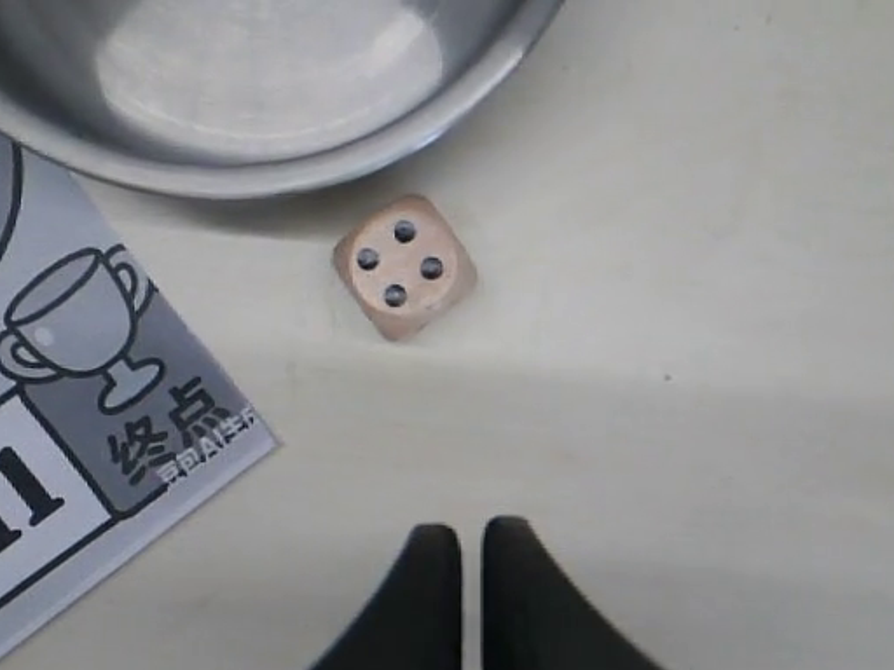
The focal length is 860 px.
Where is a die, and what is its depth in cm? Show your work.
Pixel: (405, 266)
Edge pixels: (370, 216), (439, 315)
Apparent size = √((439 - 370)² + (315 - 216)²) = 121 px
True size ≈ 3.0 cm
Distance = focal length × true size / apparent size = 860 × 3.0 / 121 = 21.3 cm
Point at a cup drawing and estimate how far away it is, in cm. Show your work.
Pixel: (72, 323)
Edge pixels: (71, 377), (120, 246)
Apparent size = √((120 - 71)² + (377 - 246)²) = 140 px
True size ≈ 3.9 cm
Distance = focal length × true size / apparent size = 860 × 3.9 / 140 = 24.0 cm
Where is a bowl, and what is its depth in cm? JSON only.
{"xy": [177, 96], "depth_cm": 24.0}
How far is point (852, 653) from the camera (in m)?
0.25
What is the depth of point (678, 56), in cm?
24.4
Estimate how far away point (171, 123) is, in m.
0.24
